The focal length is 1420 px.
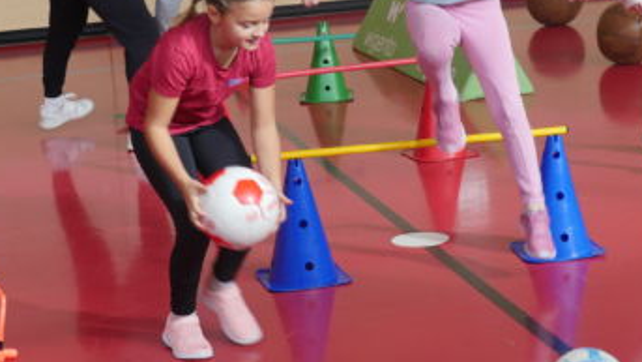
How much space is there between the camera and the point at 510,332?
411 cm

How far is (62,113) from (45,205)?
1.79m

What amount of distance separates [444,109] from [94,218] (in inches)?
60.5

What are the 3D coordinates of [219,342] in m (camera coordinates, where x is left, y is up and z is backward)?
(0.30, -0.47, -4.20)

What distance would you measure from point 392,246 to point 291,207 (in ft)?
1.75

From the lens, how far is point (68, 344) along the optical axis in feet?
14.1

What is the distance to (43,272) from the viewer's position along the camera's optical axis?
200 inches

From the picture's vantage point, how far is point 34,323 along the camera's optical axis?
178 inches

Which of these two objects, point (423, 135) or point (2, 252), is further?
point (423, 135)

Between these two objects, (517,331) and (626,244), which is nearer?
(517,331)

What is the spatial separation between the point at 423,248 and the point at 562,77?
3559mm

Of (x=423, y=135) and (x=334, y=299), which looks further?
(x=423, y=135)

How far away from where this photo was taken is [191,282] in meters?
4.11

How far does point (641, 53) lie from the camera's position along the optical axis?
27.9 feet

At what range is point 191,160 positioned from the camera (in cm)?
408

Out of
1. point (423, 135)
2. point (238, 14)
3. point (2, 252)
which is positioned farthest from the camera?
point (423, 135)

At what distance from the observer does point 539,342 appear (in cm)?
402

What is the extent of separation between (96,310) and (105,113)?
3.66 meters

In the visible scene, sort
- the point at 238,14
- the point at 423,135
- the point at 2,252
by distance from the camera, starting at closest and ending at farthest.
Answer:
the point at 238,14 < the point at 2,252 < the point at 423,135

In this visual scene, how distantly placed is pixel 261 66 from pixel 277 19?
8.03 m

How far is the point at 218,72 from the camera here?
3916mm

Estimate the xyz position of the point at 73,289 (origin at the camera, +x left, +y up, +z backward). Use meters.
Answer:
(0.84, -0.37, -4.86)

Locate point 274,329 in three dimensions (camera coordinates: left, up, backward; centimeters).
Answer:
(14, -44, -428)
